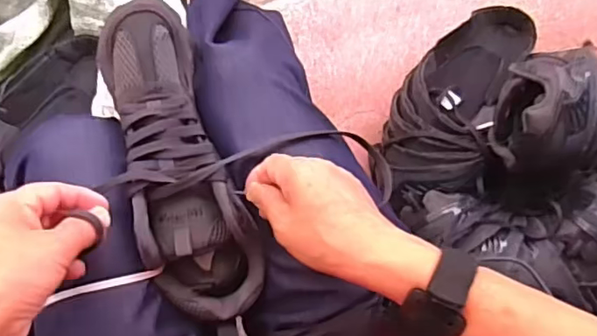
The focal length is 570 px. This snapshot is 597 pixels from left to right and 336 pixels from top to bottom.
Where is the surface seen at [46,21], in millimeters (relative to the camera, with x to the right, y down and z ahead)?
(-318, -184, 732)

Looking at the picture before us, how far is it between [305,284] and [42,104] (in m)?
0.452

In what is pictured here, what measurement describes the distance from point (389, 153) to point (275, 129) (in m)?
0.371

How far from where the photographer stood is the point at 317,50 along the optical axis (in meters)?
0.902

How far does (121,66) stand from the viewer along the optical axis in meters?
0.433

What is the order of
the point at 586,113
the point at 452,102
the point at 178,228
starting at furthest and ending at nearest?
the point at 452,102 → the point at 586,113 → the point at 178,228

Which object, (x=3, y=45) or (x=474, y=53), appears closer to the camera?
(x=3, y=45)

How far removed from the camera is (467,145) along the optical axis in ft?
2.496

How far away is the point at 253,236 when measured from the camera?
0.449 m

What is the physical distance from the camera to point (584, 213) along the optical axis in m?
0.745

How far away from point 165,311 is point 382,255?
19.3 cm

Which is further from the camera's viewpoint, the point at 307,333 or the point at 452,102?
the point at 452,102

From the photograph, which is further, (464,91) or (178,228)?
(464,91)

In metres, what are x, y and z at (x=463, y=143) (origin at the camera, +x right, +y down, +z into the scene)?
(0.216, -0.032, 0.759)

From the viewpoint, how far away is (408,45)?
0.920m

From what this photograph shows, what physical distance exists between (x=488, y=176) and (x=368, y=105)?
0.212 m

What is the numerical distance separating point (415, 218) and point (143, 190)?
0.409 m

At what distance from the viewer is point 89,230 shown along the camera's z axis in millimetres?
366

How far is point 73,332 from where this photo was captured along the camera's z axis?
418 millimetres

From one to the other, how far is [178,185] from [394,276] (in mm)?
168

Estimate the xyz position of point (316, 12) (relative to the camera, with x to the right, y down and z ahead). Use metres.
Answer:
(0.027, -0.239, 0.906)

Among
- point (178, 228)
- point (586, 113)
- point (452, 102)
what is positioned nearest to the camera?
point (178, 228)

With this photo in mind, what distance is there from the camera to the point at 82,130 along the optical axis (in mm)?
447
